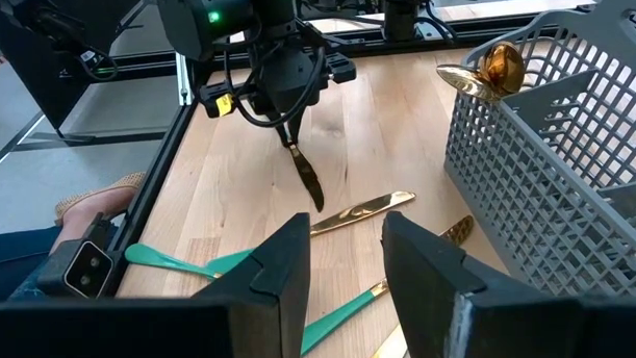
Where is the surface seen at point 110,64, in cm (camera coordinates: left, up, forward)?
(41.4, 23.0, 66.2)

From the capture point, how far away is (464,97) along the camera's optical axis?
0.32 metres

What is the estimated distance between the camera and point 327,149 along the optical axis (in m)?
0.44

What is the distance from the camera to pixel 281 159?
0.44 m

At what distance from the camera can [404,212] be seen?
0.36 metres

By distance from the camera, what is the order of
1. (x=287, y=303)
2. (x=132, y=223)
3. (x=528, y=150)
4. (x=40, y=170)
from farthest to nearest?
(x=40, y=170)
(x=132, y=223)
(x=528, y=150)
(x=287, y=303)

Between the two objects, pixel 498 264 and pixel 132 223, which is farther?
pixel 132 223

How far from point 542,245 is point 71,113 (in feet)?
9.43

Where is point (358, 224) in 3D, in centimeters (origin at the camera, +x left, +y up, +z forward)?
(-4.3, -4.7, 35.7)

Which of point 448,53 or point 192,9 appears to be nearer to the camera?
point 192,9

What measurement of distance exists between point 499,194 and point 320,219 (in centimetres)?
17.4

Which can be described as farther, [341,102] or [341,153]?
[341,102]

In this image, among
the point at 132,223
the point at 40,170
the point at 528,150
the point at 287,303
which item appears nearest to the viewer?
the point at 287,303

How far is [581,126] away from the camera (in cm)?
29.4

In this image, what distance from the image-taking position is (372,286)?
1.011 ft

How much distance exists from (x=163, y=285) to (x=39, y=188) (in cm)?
201.4

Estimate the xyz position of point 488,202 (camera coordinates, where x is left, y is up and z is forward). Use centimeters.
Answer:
(-15.9, -2.2, 31.6)

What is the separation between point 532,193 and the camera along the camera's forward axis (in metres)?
0.25

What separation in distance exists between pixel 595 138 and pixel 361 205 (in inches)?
8.46

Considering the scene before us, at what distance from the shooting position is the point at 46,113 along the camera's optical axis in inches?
82.78

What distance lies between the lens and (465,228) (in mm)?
339

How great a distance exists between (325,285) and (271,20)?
0.859ft

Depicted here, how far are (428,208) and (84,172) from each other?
2.08 meters
